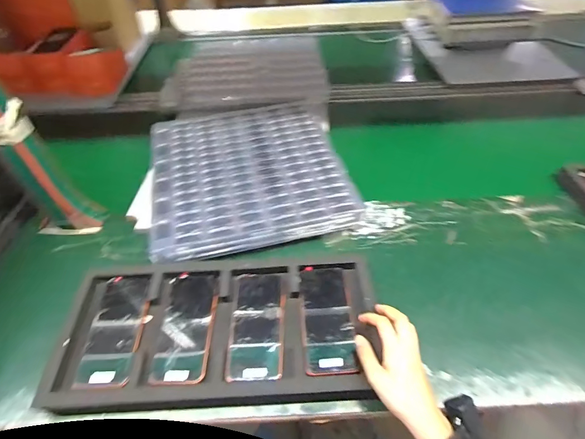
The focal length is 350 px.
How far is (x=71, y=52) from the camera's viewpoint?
102.1cm

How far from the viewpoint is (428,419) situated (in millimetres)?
417

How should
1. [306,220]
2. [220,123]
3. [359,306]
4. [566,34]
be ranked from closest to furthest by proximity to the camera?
[359,306]
[306,220]
[220,123]
[566,34]

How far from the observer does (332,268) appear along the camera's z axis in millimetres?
605

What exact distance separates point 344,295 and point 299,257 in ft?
0.345

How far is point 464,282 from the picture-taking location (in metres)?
0.613

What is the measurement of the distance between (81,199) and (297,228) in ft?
1.417

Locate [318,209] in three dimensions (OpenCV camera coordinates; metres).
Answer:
(0.048, -0.019, 0.652)

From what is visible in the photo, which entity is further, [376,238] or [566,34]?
[566,34]

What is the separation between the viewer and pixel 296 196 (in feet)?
2.237

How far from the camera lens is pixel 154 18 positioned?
1300 mm

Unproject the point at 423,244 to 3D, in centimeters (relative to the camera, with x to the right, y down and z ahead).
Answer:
(25.1, 4.7, 66.7)

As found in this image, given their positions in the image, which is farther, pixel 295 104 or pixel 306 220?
pixel 295 104

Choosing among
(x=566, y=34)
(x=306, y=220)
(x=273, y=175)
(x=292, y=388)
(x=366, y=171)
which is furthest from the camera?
(x=566, y=34)

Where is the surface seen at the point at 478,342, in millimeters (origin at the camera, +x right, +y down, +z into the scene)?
(288, 191, 543)

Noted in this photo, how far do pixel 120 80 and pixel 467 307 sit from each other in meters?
1.174

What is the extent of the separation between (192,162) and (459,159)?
24.79 inches

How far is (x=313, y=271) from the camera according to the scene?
0.601 m

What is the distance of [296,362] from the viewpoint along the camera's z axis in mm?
511

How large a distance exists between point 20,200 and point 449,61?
1.335 meters

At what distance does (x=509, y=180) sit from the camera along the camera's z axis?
790mm

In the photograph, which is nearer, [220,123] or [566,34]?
[220,123]

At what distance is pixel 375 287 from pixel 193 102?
70.2cm
